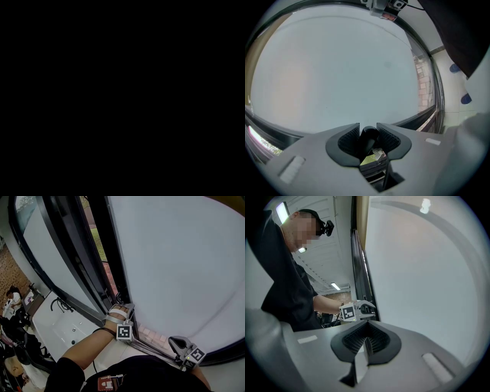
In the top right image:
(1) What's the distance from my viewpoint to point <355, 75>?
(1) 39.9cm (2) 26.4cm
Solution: (1) 39.9cm
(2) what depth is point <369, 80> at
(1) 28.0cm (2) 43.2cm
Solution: (2) 43.2cm
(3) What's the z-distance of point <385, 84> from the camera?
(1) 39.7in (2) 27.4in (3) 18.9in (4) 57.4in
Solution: (3) 18.9in
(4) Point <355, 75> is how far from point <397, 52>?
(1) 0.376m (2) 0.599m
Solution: (2) 0.599m
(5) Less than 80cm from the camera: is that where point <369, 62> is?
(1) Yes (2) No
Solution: (1) Yes
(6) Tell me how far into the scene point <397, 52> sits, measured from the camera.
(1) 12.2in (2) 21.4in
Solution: (2) 21.4in
